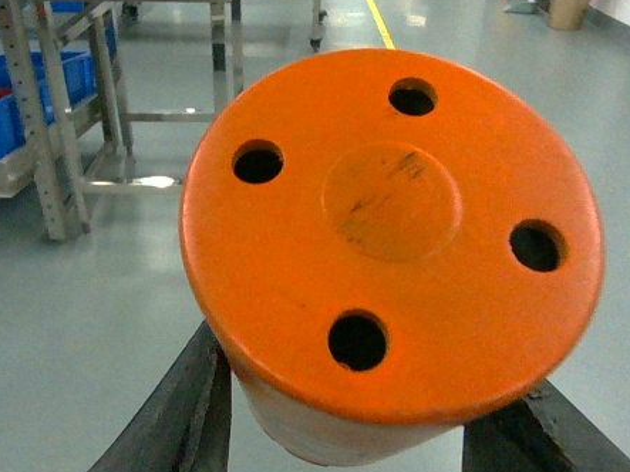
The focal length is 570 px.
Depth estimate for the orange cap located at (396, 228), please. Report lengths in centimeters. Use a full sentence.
From the lens, the orange cap located at (396, 228) is about 6.2 centimeters away.
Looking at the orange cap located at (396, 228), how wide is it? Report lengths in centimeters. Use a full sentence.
The real-world width of the orange cap located at (396, 228) is close to 4.7 centimeters.
